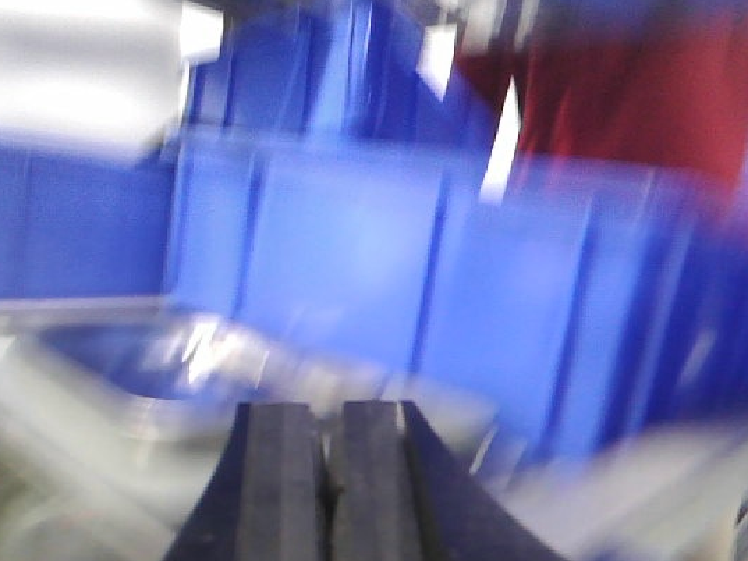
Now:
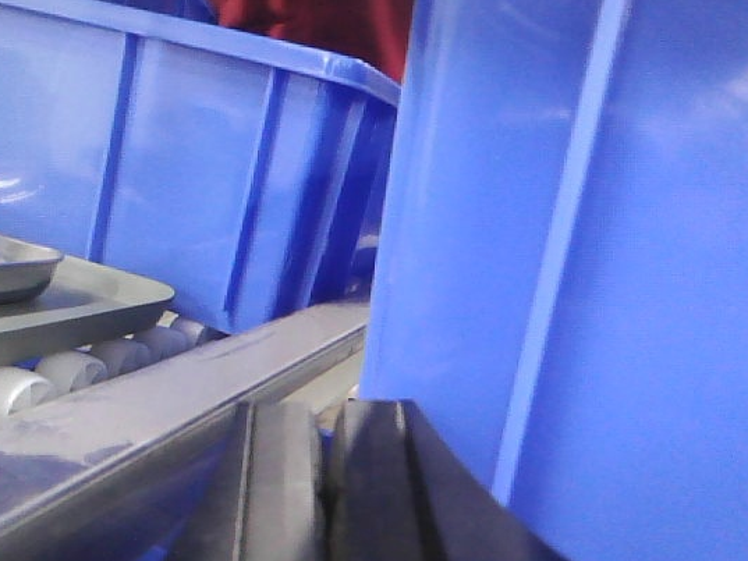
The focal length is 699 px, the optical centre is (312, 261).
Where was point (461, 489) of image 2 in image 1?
on the gripper
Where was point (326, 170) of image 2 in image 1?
[647, 293]
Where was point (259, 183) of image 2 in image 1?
[575, 309]
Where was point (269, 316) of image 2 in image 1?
[594, 446]
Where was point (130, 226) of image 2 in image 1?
[444, 352]
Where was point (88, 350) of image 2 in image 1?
hidden
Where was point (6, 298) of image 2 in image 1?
hidden
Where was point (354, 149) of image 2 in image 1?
[676, 269]
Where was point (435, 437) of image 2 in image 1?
on the gripper
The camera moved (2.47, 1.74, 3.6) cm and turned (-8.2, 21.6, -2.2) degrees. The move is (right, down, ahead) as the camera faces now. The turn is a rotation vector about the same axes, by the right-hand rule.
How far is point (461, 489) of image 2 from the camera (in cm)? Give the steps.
In image 1: it moves with the camera, so can't triangulate
Depth by eye ≈ 9.1 cm
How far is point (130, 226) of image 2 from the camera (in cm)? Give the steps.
In image 1: (444, 352)
Lens distortion: small
Without the rotation = (444, 352) rotated by (8.2, -21.6, 2.2) degrees = (175, 250)
Disparity in x = 175 − 130 = 45 px
Pixels from centre = 175 − 312 = -137 px
Depth = (focal length × move right − pixels from centre × move ahead) / disparity = (699 × 2.47 − (-137) × 3.6) / 45 = (1726.53 − (-493.2)) / 45 = 2219.73 / 45 = 49.3 cm
